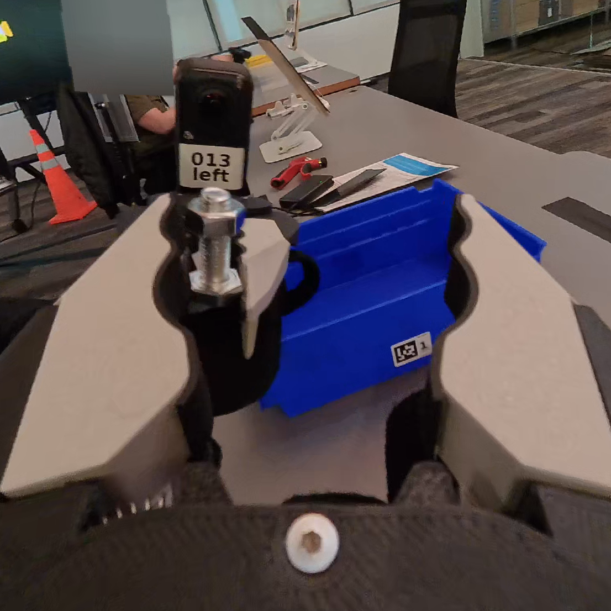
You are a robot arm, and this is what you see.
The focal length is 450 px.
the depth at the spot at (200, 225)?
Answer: It's roughly 137 mm from the lens.
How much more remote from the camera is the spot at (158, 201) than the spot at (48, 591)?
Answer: 67 mm.
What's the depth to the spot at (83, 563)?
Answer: Roughly 53 mm.
